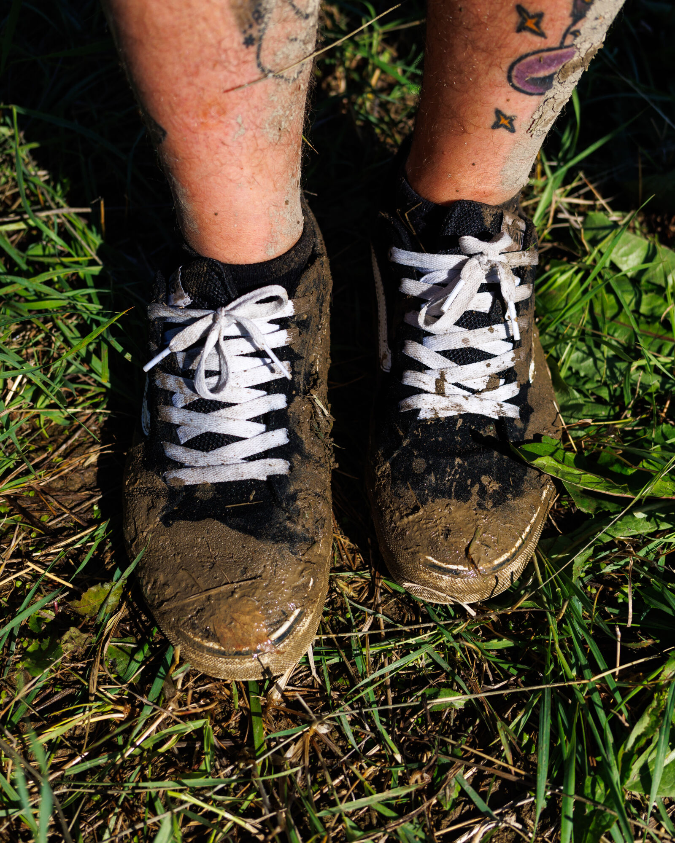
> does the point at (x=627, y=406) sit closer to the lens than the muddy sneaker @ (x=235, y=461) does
No.
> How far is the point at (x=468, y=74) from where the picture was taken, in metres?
0.340 metres.
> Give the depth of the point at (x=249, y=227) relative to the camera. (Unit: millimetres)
352 millimetres.
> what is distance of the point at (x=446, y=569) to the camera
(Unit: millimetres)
370 millimetres.
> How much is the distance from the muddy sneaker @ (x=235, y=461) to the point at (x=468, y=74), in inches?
8.8 inches.
